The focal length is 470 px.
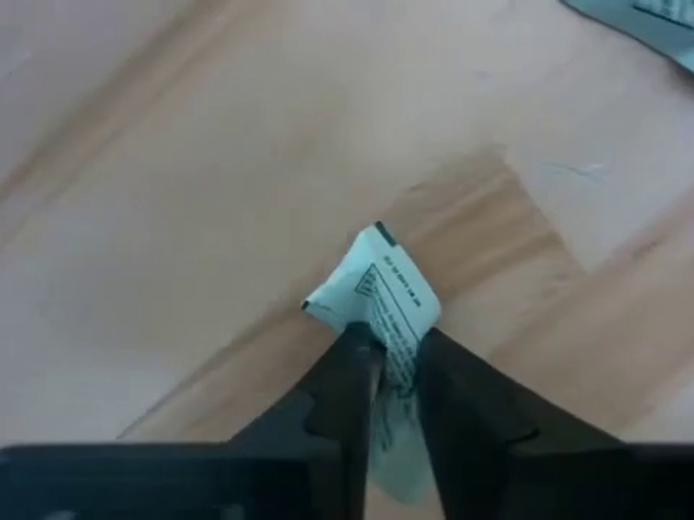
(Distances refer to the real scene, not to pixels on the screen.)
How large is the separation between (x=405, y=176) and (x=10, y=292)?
0.287 feet

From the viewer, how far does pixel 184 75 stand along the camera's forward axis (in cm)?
9.3

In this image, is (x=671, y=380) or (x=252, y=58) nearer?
(x=252, y=58)

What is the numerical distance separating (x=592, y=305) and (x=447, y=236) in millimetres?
41

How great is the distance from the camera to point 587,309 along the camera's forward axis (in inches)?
4.40

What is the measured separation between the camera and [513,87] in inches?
3.89

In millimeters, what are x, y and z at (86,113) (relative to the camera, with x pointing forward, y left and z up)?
(92, 52, 29)

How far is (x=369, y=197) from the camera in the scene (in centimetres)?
10.1

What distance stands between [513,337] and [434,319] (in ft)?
0.074

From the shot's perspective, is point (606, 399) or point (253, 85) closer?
point (253, 85)

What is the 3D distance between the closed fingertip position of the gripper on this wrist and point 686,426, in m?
0.084

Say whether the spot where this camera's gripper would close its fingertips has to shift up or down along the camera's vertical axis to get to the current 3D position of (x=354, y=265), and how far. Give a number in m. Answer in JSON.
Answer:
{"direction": "up", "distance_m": 0.019}

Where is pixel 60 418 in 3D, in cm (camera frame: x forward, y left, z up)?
(10.6, 6.5, -3.6)

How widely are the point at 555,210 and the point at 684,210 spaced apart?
0.032 metres

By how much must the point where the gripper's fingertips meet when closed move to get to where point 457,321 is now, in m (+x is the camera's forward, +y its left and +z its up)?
(0.000, -0.015, 0.006)

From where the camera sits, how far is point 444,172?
0.101m

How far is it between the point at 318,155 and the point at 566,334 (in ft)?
0.239

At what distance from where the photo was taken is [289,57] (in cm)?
9.4

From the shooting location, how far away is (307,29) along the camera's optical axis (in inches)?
3.65

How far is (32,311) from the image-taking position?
0.328 ft

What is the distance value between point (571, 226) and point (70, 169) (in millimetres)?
109

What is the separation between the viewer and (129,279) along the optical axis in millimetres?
100

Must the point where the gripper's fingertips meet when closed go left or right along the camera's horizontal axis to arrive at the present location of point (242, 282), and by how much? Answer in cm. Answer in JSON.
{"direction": "left", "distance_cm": 3.4}

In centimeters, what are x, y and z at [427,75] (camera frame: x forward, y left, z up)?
(9.7, -1.7, 3.8)
